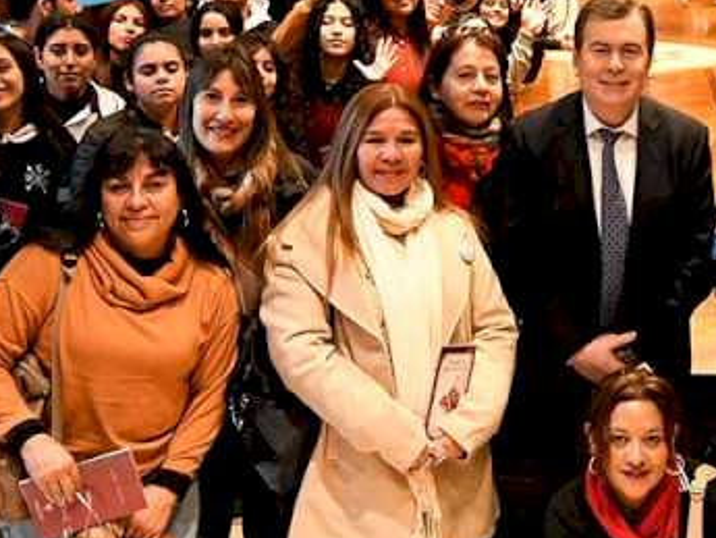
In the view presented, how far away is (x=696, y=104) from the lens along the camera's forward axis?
12723 mm

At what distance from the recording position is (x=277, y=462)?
3.62 metres

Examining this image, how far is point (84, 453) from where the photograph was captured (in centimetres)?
323

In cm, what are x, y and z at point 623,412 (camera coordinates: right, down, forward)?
(56, 30, 313)

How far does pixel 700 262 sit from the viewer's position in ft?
12.2

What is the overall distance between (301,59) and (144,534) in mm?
2281

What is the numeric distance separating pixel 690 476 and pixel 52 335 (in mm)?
1425

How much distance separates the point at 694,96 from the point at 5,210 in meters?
10.4

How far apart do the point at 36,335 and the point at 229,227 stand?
2.08 ft

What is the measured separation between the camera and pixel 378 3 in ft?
20.6

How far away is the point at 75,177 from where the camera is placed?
334cm

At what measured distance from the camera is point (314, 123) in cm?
497

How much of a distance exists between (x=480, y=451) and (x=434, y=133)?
756 mm

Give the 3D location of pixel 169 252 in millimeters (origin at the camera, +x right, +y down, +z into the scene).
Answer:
(-393, -33, 3272)

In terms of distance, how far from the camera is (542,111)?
12.5 ft

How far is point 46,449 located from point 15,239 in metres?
0.53

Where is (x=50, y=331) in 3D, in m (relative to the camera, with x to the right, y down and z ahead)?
(-0.62, 0.13, 3.21)

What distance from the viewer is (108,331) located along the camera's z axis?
3.18 meters
